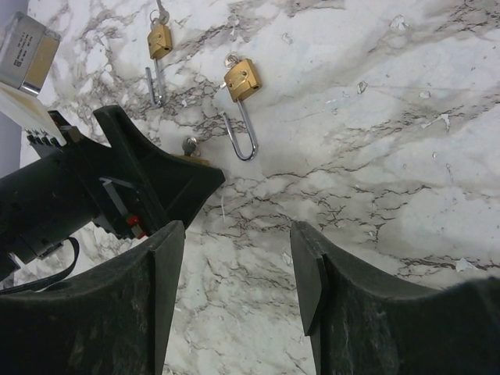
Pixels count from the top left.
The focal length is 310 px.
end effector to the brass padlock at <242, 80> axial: 15.9 cm
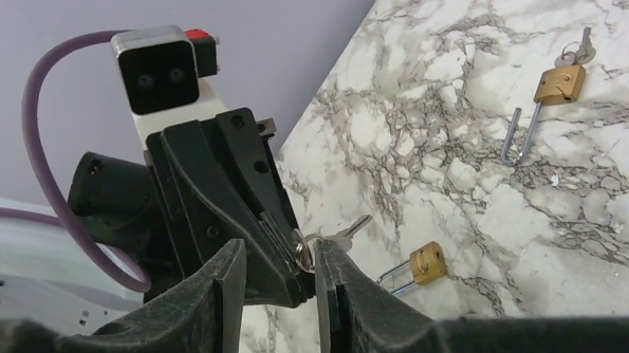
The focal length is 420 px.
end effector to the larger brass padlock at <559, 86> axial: 17.6 cm
